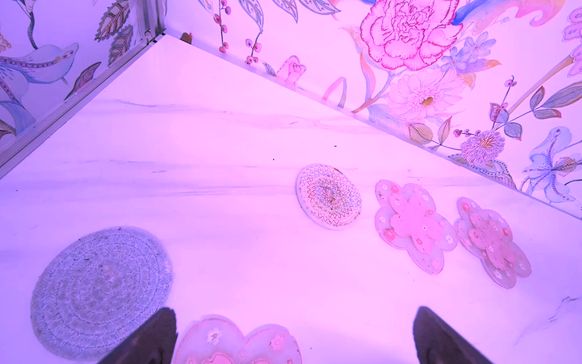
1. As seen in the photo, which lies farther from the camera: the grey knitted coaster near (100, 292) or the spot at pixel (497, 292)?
Comparing the spot at pixel (497, 292) and the grey knitted coaster near (100, 292), the more distant object is the spot at pixel (497, 292).
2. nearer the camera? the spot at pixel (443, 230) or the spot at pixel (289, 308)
In the comparison between the spot at pixel (443, 230) and the spot at pixel (289, 308), the closer to the camera is the spot at pixel (289, 308).
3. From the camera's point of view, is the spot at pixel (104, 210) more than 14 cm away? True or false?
true
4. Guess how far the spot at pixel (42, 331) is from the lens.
From the viewpoint of this photo, the spot at pixel (42, 331) is 20.4 cm away.
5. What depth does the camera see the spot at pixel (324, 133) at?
The distance from the camera to the spot at pixel (324, 133) is 44.7 cm.
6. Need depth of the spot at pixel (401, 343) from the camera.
The spot at pixel (401, 343) appears at a camera distance of 29.0 cm.
